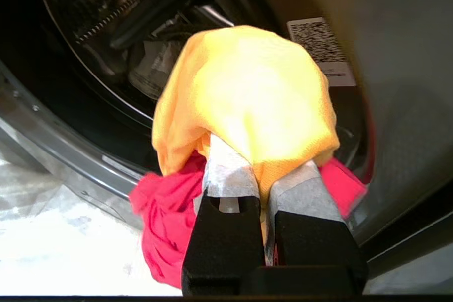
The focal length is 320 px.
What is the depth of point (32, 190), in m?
0.895
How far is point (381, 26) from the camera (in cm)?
16.9
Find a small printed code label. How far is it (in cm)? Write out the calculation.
Location: (309, 30)
Opposite edges: (302, 19), (341, 86)
Apparent size = √((341 − 302)² + (86 − 19)²) = 78 px
Real size ≈ 5.3 cm
Depth = focal length × real size ÷ apparent size = 320 × 5.3 ÷ 78 = 21.7 cm
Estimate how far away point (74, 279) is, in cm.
76.9
